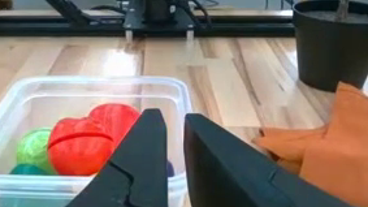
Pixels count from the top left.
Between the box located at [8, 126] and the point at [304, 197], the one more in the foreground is the point at [304, 197].
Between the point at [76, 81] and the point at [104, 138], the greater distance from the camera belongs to the point at [76, 81].
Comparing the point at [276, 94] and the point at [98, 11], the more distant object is the point at [98, 11].
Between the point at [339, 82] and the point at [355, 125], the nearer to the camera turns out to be the point at [355, 125].
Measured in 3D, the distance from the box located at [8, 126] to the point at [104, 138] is 9.2 cm.
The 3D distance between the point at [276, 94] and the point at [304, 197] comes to 50.2 cm.
